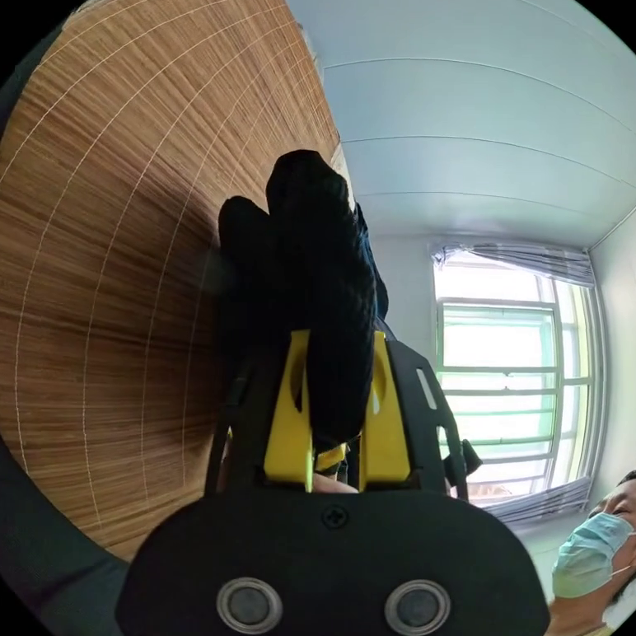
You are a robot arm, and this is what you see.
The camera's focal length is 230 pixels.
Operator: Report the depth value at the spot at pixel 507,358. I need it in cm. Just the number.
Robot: 214.5
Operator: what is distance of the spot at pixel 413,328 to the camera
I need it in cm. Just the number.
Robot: 247.8
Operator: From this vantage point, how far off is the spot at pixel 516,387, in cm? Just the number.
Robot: 203.7
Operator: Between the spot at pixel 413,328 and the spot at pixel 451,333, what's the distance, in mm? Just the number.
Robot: 481
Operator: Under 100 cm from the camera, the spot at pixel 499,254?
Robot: no
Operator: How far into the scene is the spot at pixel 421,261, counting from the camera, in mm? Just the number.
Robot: 2619
